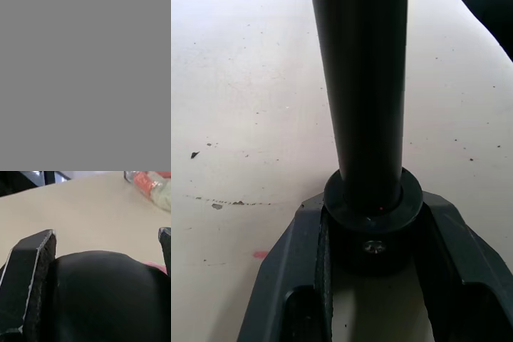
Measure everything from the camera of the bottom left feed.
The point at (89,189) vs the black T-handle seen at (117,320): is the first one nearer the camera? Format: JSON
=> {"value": false}
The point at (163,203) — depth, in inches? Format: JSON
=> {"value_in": 28.7}
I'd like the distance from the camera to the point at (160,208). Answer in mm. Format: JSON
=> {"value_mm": 757}
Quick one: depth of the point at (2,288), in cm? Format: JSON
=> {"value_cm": 6.7}
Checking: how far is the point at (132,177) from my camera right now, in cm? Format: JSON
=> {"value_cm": 84.5}
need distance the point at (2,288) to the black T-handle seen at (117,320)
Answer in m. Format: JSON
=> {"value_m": 0.027}
